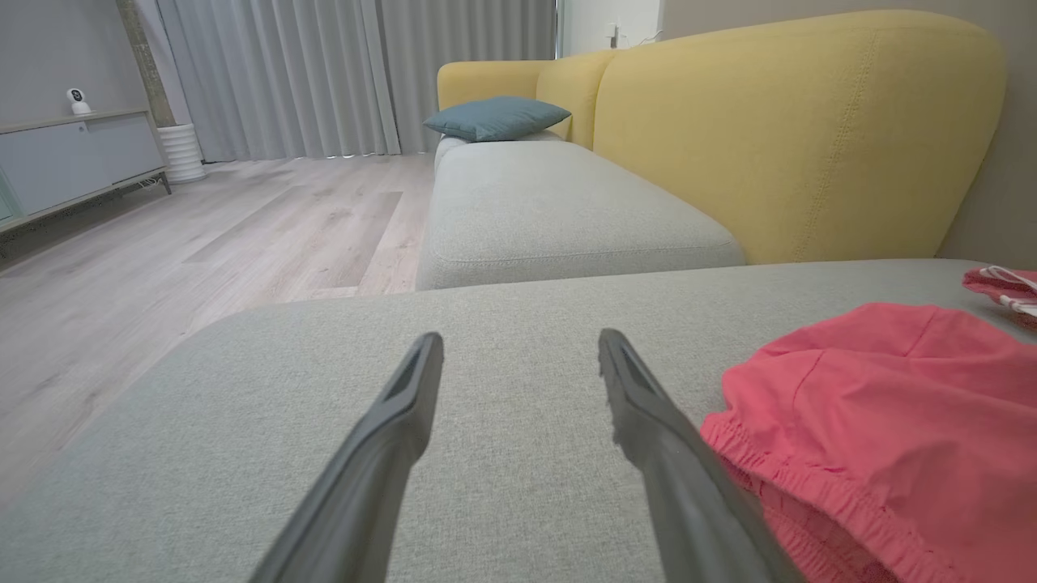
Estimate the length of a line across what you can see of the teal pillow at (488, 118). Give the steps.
Real size ≈ 65.1 cm
Edges: (424, 122), (569, 115)
Apparent size = sqrt((569 - 424)^2 + (122 - 115)^2) = 145 px
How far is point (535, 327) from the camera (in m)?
0.36
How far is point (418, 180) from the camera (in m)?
2.57
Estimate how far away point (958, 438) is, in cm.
17.5
